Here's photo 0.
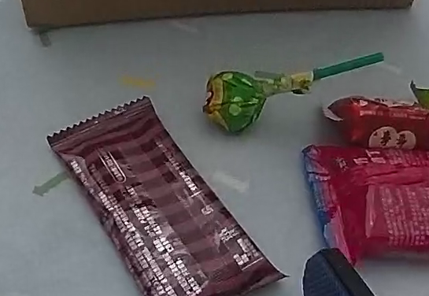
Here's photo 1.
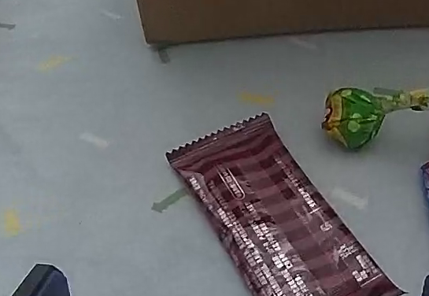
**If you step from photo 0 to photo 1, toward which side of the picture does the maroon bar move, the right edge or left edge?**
Right edge.

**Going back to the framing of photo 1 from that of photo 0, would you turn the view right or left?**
Left.

